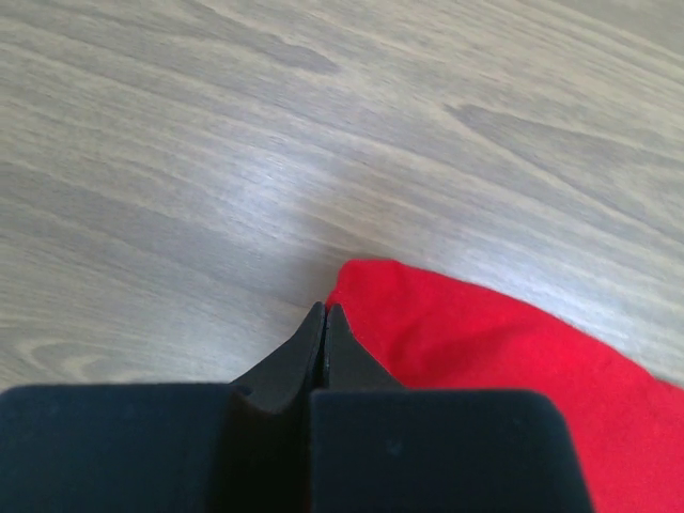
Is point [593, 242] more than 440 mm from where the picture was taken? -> no
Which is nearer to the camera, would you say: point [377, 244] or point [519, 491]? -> point [519, 491]
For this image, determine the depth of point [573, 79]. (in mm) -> 181
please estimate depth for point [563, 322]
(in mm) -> 190
